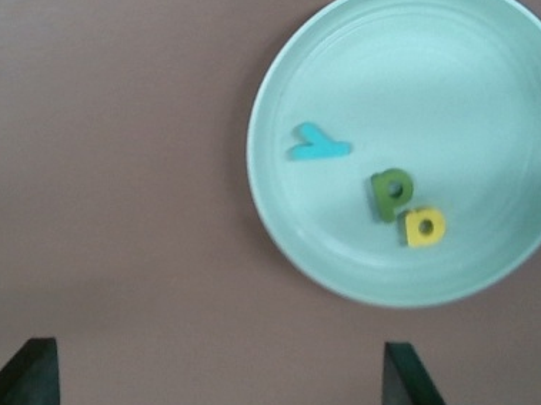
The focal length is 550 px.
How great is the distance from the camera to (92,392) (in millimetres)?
399

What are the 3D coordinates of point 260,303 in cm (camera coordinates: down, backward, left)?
(6.7, -38.0, 0.7)

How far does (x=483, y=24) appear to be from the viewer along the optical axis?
315mm

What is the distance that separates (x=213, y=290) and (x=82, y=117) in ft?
0.465

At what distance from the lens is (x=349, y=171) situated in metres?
0.349

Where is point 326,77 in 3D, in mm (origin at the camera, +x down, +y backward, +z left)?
(-76, -329, -33)

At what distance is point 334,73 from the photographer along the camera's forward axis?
1.079ft

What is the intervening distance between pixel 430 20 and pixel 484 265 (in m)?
0.158

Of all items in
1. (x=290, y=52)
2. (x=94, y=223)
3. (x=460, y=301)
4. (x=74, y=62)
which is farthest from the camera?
(x=460, y=301)

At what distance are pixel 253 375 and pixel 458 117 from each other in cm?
22.3

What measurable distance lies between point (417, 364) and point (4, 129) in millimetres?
298

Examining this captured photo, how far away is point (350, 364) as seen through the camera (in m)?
0.396

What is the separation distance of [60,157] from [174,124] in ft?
0.249

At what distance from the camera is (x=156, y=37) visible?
0.324 meters

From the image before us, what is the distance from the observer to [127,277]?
37.2 centimetres

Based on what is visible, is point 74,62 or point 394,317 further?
point 394,317

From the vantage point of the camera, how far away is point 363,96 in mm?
334

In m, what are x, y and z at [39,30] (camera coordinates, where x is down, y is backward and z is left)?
(-0.104, -0.321, 0.139)

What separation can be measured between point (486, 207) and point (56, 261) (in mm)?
283

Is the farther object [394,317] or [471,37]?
[394,317]

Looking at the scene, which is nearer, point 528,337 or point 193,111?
point 193,111

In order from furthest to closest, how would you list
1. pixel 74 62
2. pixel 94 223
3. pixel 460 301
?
pixel 460 301, pixel 94 223, pixel 74 62

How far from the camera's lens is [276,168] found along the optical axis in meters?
0.338
